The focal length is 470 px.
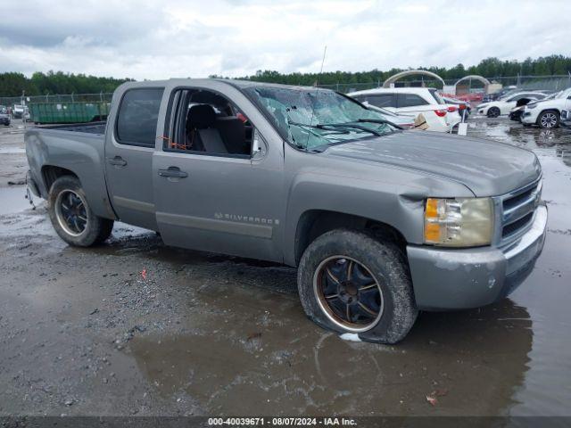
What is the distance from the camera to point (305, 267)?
3.47 m

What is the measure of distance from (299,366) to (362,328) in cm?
55

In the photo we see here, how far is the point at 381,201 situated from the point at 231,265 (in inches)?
91.2

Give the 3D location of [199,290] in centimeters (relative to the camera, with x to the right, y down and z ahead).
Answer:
(-78, 69, 431)

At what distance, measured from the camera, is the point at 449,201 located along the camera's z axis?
2.85 m

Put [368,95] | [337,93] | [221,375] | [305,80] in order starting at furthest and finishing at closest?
[305,80] > [368,95] > [337,93] > [221,375]

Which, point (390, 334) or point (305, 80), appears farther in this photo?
point (305, 80)

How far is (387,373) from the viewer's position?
9.80 ft

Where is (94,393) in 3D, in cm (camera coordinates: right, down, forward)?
(-117, 110, 290)

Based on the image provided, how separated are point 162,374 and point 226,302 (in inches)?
41.3

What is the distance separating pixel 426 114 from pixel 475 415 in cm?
1065

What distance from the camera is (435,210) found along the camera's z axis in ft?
9.39

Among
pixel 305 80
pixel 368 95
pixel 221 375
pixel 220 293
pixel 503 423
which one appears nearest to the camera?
pixel 503 423

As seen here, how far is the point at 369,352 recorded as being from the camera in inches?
126

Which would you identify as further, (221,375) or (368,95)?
(368,95)

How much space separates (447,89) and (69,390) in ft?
133

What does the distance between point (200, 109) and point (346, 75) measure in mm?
72115

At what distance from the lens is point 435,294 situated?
9.62 ft

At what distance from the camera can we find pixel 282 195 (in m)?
3.48

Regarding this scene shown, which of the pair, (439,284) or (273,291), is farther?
(273,291)

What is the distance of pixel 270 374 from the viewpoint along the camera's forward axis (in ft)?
9.88

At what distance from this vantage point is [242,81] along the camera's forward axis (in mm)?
4160

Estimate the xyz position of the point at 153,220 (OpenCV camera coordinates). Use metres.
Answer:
(-1.23, 0.06, 4.42)
